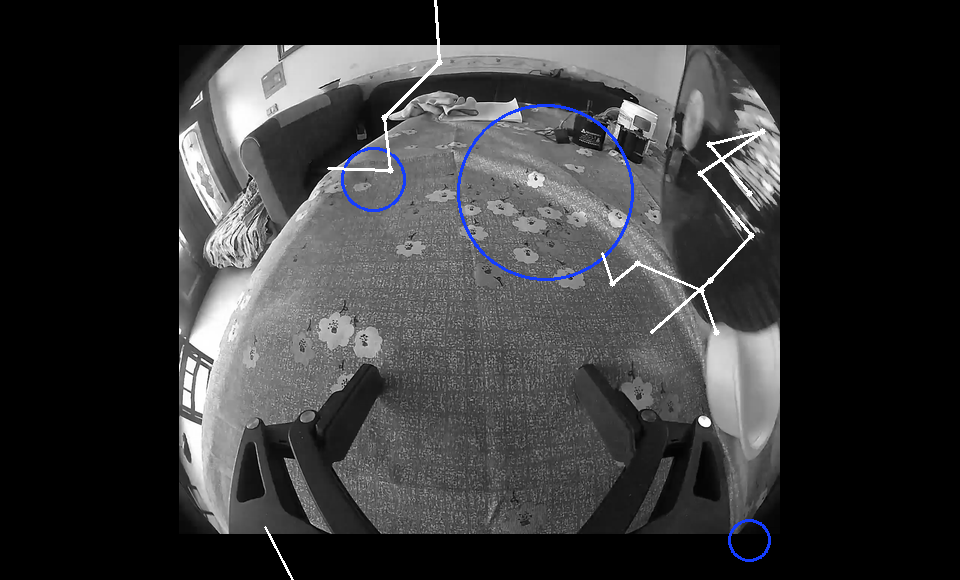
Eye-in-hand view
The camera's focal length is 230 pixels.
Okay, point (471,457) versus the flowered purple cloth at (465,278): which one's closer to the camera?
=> Point (471,457), it seems.
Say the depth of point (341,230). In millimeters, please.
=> Its depth is about 169 mm.
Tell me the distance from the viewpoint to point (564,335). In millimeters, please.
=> Point (564,335) sits about 123 mm away.
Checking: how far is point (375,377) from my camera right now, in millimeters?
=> Estimated at 100 mm.
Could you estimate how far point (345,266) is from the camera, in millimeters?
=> That's 148 mm.
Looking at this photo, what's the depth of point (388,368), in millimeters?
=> About 112 mm.
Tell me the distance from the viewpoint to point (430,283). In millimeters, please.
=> Roughly 142 mm.
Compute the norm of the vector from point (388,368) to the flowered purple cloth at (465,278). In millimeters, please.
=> Roughly 72 mm in a straight line.
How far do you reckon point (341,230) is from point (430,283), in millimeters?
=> About 106 mm.
